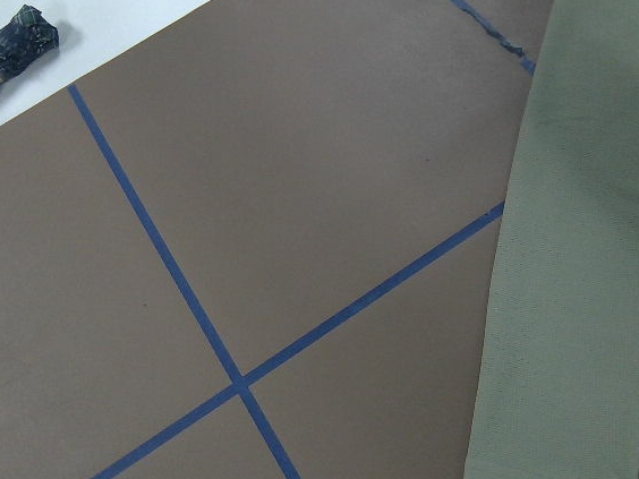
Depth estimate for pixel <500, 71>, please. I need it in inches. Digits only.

21.0

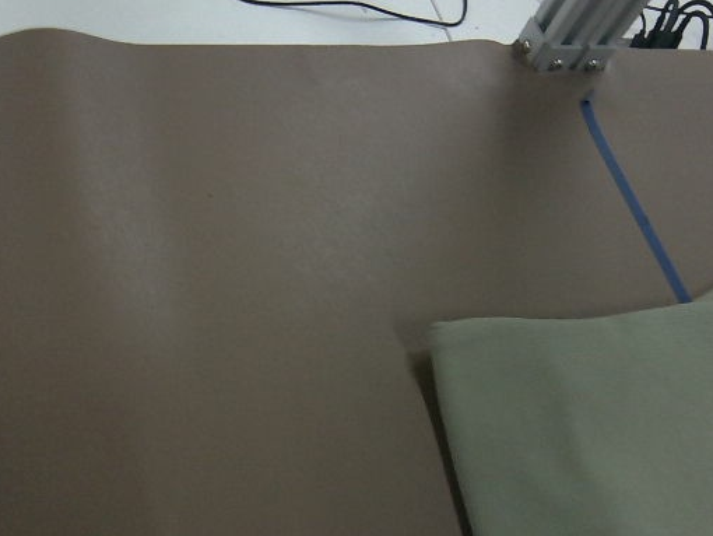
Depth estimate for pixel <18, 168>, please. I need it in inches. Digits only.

13.0

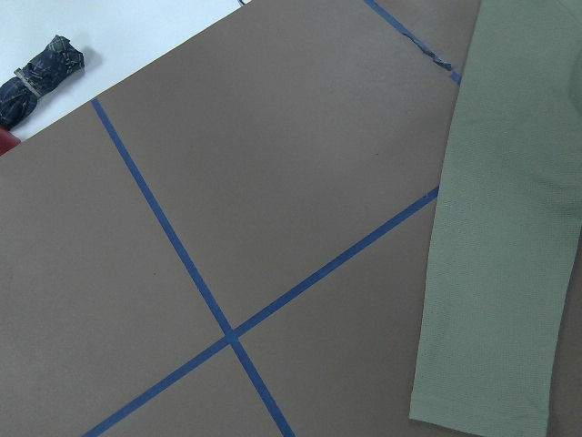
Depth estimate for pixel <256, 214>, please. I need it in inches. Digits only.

19.7

